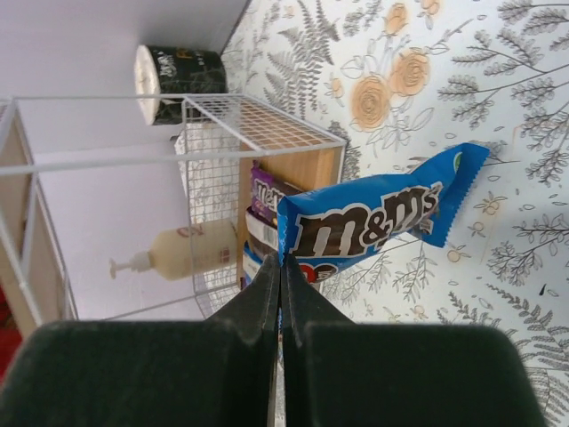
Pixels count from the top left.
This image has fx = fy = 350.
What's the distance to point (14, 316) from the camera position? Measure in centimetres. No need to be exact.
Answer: 22
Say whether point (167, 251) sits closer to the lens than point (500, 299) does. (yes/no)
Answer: no
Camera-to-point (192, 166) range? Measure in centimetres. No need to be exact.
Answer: 70
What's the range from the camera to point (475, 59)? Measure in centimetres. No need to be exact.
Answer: 19
